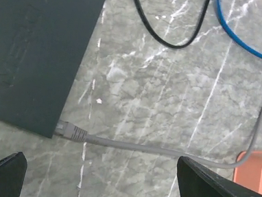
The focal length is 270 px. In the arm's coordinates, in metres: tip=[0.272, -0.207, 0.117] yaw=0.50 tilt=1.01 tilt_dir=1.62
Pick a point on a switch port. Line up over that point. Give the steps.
Switch port: pixel (53, 122)
Spot straight below the gripper: (36, 147)
Gap right in the image ≈ 0.005 m
Gap up in the image ≈ 0.022 m
Image right, in the arm's axes = (cos(yaw), sin(yaw)) = (cos(0.50), sin(0.50)) = (0.878, 0.479)
Image up, in the arm's axes = (-sin(yaw), cos(yaw)) = (-0.479, 0.878)
Move = gap right * image right + gap up * image up = 0.005 * (0.878, 0.479) + 0.022 * (-0.479, 0.878) = (-0.006, 0.022) m
New position = tip + move = (0.272, -0.207) + (-0.006, 0.022) = (0.266, -0.185) m
Distance to move = sqrt((-0.006)^2 + 0.022^2) = 0.023 m
Lined up to begin with (within 0.02 m)? 0.023 >= 0.02, so no
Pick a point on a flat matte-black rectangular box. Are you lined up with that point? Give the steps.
Flat matte-black rectangular box: pixel (14, 40)
Spot straight below the gripper: (36, 147)
Gap right in the image ≈ -0.026 m
Gap up in the image ≈ 0.082 m
Image right, in the arm's axes = (cos(yaw), sin(yaw)) = (cos(0.50), sin(0.50)) = (0.878, 0.479)
Image up, in the arm's axes = (-sin(yaw), cos(yaw)) = (-0.479, 0.878)
Move = gap right * image right + gap up * image up = -0.026 * (0.878, 0.479) + 0.082 * (-0.479, 0.878) = (-0.062, 0.060) m
New position = tip + move = (0.272, -0.207) + (-0.062, 0.060) = (0.210, -0.147) m
Distance to move = sqrt((-0.062)^2 + 0.060^2) = 0.086 m
Lined up (within 0.02 m)? 0.086 >= 0.02, so no
